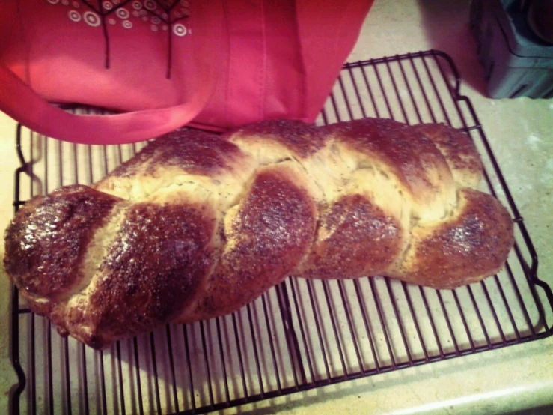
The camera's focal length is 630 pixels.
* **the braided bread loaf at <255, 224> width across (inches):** 5
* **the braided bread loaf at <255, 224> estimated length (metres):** 0.36
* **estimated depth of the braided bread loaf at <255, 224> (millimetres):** 452
